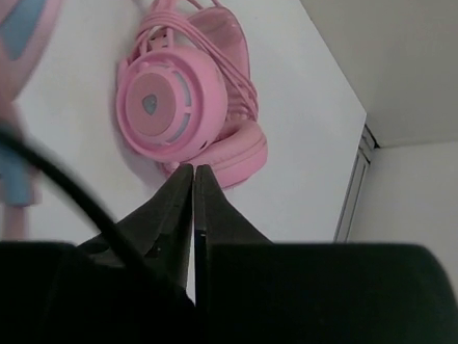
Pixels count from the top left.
Is it a move to the right to line the TCP up with the headphones located at <173, 103>? (yes/no) Answer: No.
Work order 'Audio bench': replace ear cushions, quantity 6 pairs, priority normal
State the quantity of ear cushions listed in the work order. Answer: 6 pairs
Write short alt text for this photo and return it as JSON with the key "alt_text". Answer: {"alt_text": "Pink headphones with a bundled cable on a white surface, seen past a black gripper"}
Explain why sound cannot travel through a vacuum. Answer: Sound needs a material such as air or water whose particles can carry its vibrations, and a vacuum has none.
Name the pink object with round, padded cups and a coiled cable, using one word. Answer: Headphones
find the forward offset of the headphones located at <173, 103> from the fingertips along the tool axis
Give it in centimetres. Answer: 14.3 centimeters.
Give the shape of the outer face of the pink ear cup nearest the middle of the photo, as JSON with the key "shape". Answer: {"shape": "round"}
